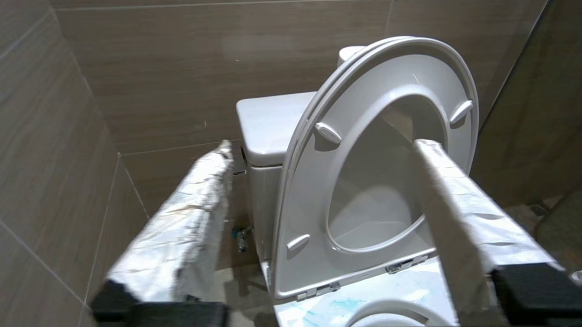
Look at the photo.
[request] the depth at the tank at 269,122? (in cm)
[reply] The camera is 52.6 cm from the tank at 269,122.
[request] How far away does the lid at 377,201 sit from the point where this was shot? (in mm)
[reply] About 564 mm from the camera.
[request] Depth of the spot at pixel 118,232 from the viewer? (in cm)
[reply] 62.9 cm.
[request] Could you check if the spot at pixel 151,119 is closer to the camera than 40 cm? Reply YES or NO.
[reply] NO
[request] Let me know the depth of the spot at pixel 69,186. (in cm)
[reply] Its depth is about 45.8 cm.
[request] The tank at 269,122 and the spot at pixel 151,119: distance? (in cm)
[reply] My estimate is 30.1 cm.
